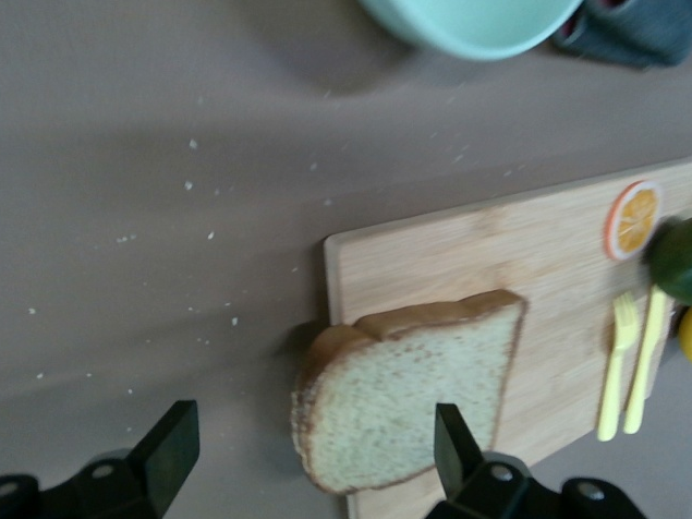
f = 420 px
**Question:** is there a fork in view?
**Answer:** yes, there's a pale yellow fork on the wooden board.

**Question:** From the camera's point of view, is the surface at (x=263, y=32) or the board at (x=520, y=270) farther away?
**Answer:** the board at (x=520, y=270)

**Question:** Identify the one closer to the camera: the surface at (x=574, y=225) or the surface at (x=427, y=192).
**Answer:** the surface at (x=427, y=192)

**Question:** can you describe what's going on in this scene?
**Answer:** a slice of bread rests partly on a light wooden board, next to a pale yellow fork, another matching utensil, an orange slice and a dark green round item. a mint-coloured bowl and some bluish fabric sit near the top, and white crumbs are scattered over the grey surface. two black gripper fingers poke in from the bottom.

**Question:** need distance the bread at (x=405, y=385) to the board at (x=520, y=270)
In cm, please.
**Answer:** about 11cm

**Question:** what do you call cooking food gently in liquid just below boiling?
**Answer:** simmering

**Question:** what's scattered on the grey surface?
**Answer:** little white specks, like crumbs

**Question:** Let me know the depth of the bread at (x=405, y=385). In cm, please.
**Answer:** about 23cm

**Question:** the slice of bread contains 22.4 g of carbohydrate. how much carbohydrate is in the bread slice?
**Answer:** the bread slice has 22.4 g of carbohydrate.

